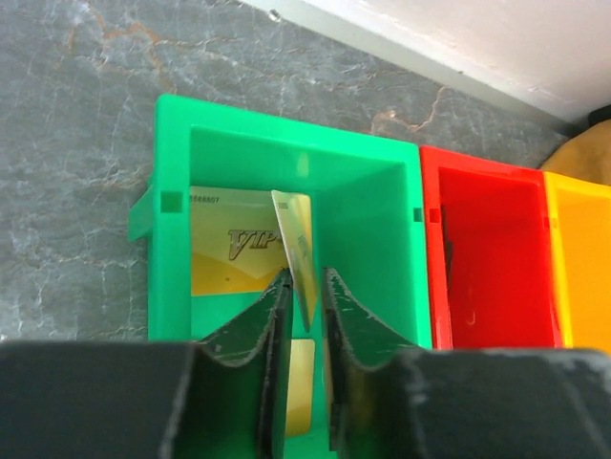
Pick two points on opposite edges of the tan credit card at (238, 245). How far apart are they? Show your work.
Physical span ≈ 5.4 cm
Edges: (237, 189), (239, 292)
Apparent span = √((239 - 237)² + (292 - 189)²) = 103 px
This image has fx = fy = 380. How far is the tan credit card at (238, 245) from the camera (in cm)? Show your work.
Depth = focal length · physical span / apparent span = 380 · 5.4 / 103 = 19.9 cm
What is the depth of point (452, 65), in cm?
35.1
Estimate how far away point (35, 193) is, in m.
0.162
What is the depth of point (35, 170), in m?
0.163
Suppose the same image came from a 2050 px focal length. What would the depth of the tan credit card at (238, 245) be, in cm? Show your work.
Depth = focal length · physical span / apparent span = 2050 · 5.4 / 103 = 107.5 cm
